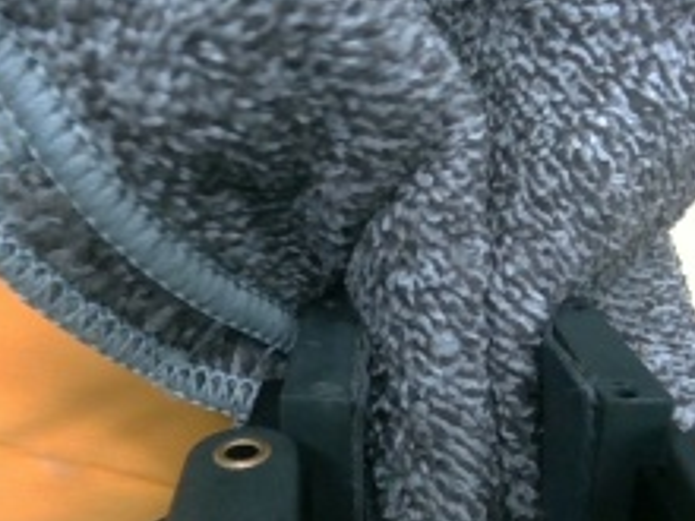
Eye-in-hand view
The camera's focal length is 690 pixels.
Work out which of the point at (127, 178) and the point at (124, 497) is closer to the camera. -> point at (127, 178)
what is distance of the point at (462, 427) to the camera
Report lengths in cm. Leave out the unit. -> 7.6
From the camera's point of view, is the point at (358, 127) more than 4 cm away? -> yes
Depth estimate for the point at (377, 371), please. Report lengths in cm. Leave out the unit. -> 8.1
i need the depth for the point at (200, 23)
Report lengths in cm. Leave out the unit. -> 7.5
